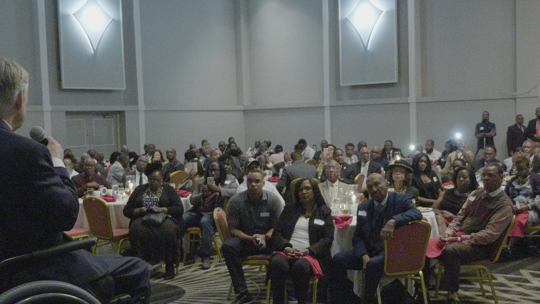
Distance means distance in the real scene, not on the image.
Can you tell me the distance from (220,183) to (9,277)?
6.65 m

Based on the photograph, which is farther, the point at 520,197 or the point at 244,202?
the point at 520,197

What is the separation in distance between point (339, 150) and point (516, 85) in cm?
467

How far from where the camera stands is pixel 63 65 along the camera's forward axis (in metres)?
16.5

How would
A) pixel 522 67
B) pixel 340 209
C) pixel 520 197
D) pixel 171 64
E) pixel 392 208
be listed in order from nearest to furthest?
pixel 392 208 → pixel 340 209 → pixel 520 197 → pixel 522 67 → pixel 171 64

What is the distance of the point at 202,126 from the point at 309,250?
14216 millimetres

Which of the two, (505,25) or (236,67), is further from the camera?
(236,67)

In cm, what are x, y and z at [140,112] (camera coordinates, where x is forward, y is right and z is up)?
(1809, -324, 98)

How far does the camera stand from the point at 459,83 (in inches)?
649

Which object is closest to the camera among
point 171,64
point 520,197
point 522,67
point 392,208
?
point 392,208

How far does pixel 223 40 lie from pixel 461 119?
24.0 feet

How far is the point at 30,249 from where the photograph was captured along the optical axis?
2600 mm

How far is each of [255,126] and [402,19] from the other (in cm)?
554

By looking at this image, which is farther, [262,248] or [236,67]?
[236,67]

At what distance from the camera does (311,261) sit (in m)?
5.47

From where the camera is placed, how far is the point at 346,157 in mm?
14818

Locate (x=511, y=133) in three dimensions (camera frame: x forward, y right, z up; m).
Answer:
(14.88, 5.14, 0.40)

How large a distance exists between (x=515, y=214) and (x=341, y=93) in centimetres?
1167

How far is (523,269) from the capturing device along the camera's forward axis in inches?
283

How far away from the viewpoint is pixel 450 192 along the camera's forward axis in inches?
305

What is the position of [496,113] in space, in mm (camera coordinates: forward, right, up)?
(15810, 5110, 873)

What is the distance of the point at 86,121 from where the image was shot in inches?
687

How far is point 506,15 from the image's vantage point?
51.1 ft
